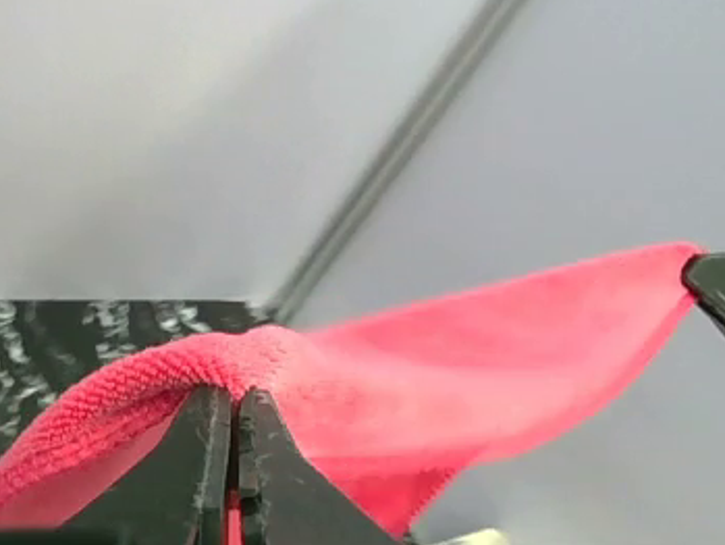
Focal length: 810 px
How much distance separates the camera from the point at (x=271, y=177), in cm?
96.2 centimeters

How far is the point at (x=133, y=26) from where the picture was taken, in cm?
69.4 centimeters

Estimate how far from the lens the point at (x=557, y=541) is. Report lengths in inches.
36.3 inches

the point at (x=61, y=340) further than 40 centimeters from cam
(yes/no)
yes

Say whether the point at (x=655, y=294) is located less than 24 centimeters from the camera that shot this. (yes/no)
no

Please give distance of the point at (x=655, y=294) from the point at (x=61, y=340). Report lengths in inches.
26.4 inches

